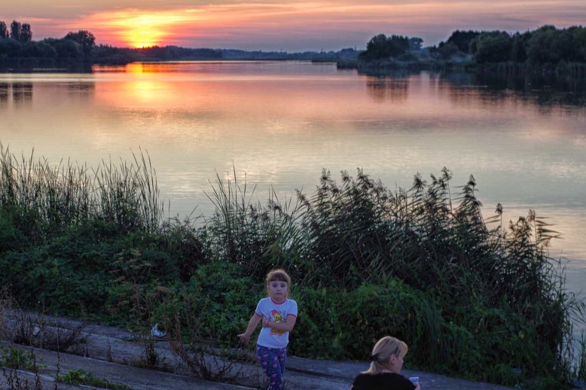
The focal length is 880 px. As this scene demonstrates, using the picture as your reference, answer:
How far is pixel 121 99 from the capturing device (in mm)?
72079

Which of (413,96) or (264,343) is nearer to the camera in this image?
(264,343)

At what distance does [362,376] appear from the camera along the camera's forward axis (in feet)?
19.7

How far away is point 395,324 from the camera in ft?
33.6

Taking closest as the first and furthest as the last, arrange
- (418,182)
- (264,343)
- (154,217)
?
(264,343) → (418,182) → (154,217)

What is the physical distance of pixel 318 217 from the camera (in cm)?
1330

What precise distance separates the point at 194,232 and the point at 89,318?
10.8 ft

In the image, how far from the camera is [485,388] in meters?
9.16

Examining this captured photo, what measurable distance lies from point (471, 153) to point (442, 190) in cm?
2198

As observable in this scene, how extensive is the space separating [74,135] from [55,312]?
29.9 meters

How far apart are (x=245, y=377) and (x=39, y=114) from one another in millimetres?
46131

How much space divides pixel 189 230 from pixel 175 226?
384 millimetres

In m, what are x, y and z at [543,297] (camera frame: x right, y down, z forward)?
(3.48, 1.43, 12.23)

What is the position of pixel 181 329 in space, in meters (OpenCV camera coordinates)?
(-1.36, 1.64, 10.70)

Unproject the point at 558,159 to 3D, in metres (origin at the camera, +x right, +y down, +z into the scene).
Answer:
(9.98, -1.32, 33.00)

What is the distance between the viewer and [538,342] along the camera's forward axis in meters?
11.1

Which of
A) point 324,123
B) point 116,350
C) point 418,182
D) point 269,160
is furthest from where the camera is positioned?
point 324,123

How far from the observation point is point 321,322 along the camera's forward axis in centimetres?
1048

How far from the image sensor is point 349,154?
111 feet

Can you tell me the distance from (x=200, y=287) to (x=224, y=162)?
19257 millimetres

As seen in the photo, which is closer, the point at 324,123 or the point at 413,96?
the point at 324,123

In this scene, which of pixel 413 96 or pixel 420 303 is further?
pixel 413 96

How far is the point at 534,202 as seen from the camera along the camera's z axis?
24.2m
